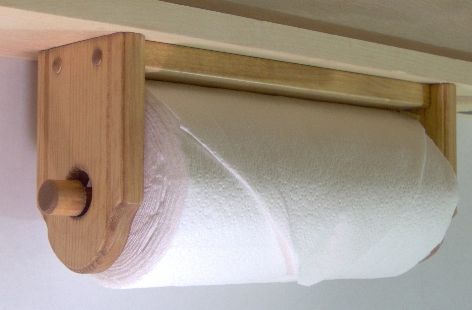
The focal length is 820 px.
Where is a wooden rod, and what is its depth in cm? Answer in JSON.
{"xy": [279, 79], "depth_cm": 65.6}
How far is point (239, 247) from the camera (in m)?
0.605
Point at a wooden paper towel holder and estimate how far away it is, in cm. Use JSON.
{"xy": [116, 126], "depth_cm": 56.4}
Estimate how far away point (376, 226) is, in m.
0.664
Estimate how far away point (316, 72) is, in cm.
67.8
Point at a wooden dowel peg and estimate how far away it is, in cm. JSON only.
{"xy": [62, 197], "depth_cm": 56.6}
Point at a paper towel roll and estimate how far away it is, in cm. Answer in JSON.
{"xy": [280, 192], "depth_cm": 60.7}
